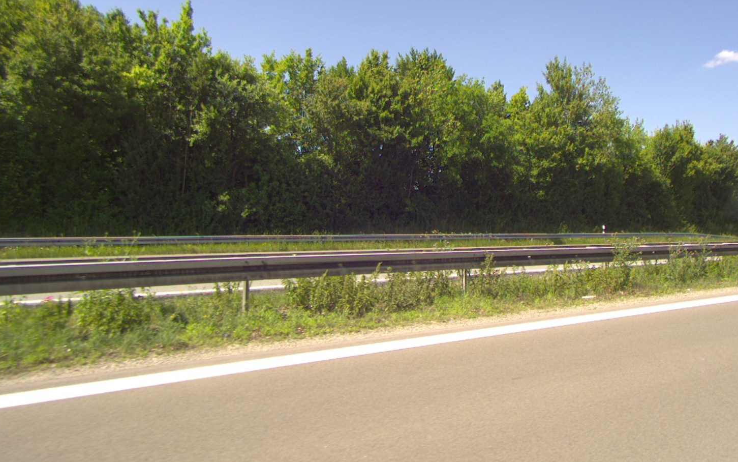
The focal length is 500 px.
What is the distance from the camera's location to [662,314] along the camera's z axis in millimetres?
7348

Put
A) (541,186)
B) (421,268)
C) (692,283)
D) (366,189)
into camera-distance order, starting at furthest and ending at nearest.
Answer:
1. (541,186)
2. (366,189)
3. (692,283)
4. (421,268)

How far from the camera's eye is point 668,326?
6517mm

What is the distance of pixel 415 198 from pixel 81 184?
2044 cm

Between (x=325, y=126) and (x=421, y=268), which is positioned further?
(x=325, y=126)

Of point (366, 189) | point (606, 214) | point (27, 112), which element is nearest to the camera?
point (27, 112)

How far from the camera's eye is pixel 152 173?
26.5 meters

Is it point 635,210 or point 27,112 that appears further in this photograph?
point 635,210

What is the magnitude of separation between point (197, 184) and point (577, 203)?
31750 millimetres

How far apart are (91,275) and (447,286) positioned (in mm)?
5707

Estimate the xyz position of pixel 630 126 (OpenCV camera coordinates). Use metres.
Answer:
(25.61, -9.79, 48.18)

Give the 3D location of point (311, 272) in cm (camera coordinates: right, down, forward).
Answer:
(-85, 59, 743)

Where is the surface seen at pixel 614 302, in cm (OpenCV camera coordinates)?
(400, 112, 812)

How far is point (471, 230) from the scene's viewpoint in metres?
32.1

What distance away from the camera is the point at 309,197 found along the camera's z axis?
29.9 metres

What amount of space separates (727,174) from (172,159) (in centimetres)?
5650

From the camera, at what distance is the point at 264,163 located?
29.6 meters

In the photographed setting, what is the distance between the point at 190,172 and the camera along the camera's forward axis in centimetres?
2793

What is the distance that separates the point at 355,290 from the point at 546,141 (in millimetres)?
37540

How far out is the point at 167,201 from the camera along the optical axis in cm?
2733

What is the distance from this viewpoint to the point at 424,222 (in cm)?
3528

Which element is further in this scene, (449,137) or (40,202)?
(449,137)

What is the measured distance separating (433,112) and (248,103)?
12870 millimetres
